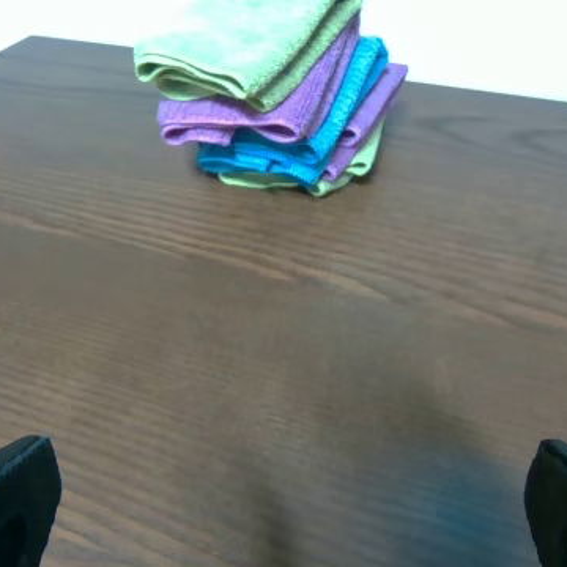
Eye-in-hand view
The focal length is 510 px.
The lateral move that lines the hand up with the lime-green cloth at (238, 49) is 31mm left.
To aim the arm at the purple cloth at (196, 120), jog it 63mm left and 19mm up.
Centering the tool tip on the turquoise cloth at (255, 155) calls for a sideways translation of 23mm left.
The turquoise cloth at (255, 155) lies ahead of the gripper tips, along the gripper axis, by 306mm.
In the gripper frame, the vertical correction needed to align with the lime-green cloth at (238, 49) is 64mm up.
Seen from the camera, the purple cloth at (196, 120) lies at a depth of 349mm.
